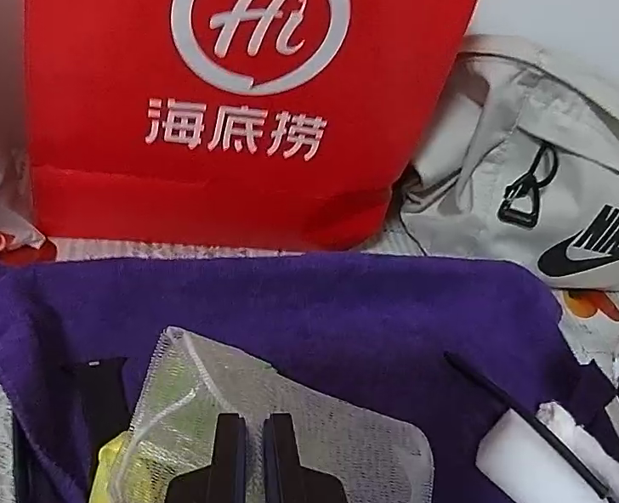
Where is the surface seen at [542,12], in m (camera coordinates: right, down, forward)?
(0.216, -0.219, 0.407)

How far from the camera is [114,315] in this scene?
0.816 feet

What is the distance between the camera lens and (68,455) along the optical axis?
0.194m

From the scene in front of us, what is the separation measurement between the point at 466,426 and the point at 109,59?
0.910 ft

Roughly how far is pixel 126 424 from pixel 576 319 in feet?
1.231

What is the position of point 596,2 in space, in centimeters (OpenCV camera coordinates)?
(28.3, -24.4, 41.0)

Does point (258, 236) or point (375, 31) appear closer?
point (375, 31)

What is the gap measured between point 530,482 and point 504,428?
3.1 centimetres

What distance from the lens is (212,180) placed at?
0.292 meters

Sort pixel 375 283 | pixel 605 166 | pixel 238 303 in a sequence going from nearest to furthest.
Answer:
pixel 238 303 → pixel 375 283 → pixel 605 166

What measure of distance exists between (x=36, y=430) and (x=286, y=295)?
15.5 centimetres

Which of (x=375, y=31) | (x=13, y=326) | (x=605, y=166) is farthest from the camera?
(x=605, y=166)

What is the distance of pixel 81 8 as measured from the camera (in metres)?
0.206

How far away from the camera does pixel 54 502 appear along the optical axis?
0.565ft

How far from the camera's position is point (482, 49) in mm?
315

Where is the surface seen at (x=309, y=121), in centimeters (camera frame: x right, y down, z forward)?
(0.1, -7.0, 27.9)

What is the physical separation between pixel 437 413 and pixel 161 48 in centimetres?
24.6

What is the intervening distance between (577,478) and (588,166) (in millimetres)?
228

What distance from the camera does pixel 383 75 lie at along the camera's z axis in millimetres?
269

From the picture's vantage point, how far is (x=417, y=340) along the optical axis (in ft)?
1.063

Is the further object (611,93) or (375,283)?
(611,93)

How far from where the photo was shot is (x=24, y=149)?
0.272 meters
